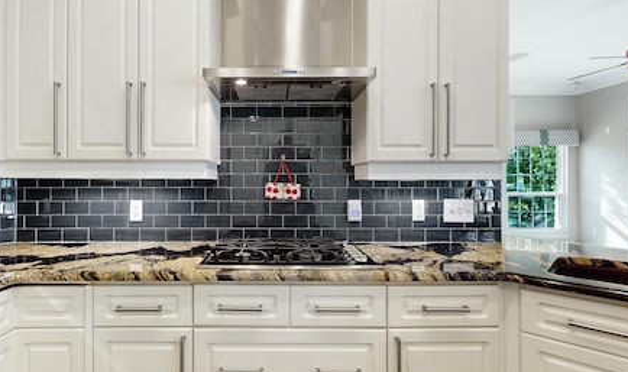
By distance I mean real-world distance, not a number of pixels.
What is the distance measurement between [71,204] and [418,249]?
1828mm

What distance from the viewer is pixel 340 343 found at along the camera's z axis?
1.64 metres

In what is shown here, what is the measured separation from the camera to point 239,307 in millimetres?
1594

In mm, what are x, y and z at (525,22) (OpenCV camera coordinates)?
(2079, -1626, 4381)

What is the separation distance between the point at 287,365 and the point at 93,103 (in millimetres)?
1414

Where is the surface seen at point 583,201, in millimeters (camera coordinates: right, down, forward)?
(4315, 249, 7286)

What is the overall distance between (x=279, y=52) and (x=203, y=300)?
1215 mm

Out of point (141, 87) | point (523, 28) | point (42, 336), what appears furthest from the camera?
point (523, 28)

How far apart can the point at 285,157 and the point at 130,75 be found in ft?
2.91

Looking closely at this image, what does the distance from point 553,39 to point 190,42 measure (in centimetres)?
452

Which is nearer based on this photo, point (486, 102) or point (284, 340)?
point (284, 340)

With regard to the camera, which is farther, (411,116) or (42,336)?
(411,116)

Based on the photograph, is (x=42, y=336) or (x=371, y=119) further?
(x=371, y=119)

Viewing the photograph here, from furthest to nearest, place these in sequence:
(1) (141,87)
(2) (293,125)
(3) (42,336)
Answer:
(2) (293,125), (1) (141,87), (3) (42,336)

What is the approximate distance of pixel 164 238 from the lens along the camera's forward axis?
2219 mm

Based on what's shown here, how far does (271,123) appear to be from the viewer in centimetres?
228

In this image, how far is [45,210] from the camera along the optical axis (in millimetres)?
2143

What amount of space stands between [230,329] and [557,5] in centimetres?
411

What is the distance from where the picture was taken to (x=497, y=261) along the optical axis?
1.87 meters

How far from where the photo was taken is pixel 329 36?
2.31 meters

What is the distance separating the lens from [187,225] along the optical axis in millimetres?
2236

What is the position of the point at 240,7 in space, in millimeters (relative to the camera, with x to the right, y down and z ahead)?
(-409, -985, 2284)

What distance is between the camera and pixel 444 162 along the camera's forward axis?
2.05 metres
